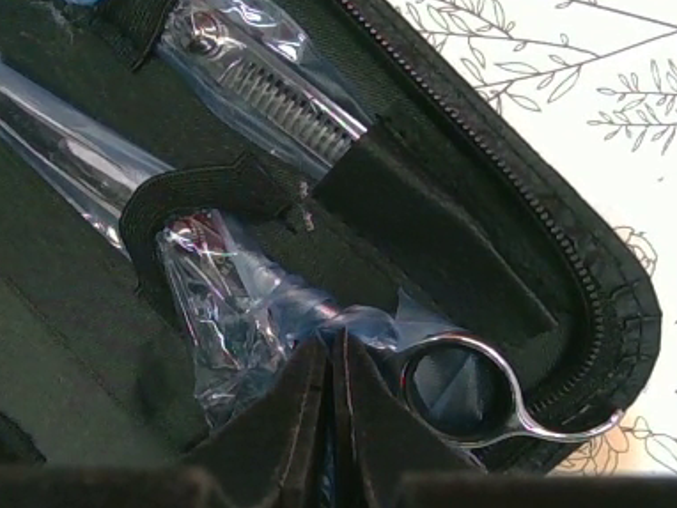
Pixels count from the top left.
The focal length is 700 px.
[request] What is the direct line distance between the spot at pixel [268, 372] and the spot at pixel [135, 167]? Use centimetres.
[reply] Around 5.4 centimetres
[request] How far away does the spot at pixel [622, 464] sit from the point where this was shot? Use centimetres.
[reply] Around 15.0 centimetres
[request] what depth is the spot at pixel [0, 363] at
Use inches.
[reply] Around 6.8 inches
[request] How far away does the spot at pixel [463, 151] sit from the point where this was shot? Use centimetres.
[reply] Around 14.3 centimetres
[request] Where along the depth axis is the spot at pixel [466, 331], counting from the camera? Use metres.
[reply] Around 0.147 metres
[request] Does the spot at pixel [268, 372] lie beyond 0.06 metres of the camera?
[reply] Yes
